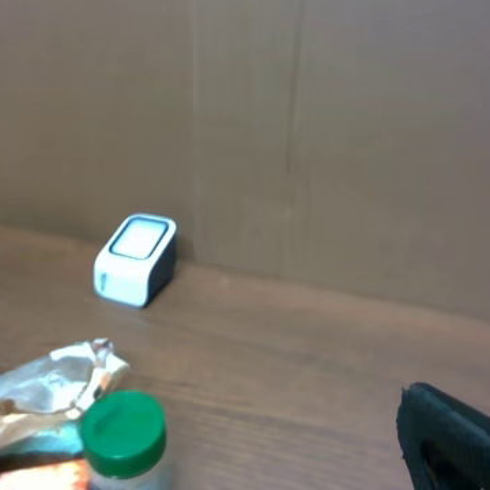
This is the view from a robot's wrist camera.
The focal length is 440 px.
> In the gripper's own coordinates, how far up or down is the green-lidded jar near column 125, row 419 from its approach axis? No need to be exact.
Move 20 cm down.
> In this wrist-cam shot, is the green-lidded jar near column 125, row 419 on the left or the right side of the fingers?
That's left.
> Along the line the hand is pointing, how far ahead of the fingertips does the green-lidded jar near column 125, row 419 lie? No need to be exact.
The green-lidded jar near column 125, row 419 is 18 cm ahead.
